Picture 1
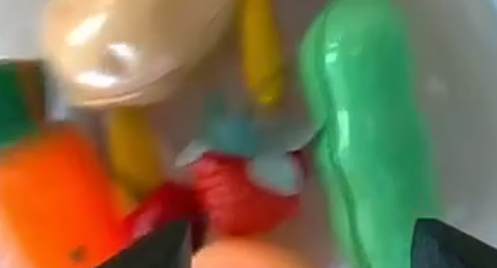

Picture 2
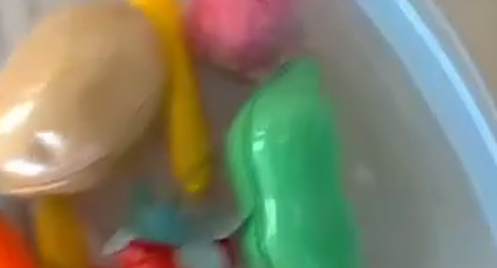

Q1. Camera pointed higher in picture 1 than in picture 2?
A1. no

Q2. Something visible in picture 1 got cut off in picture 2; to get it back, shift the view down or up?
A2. down

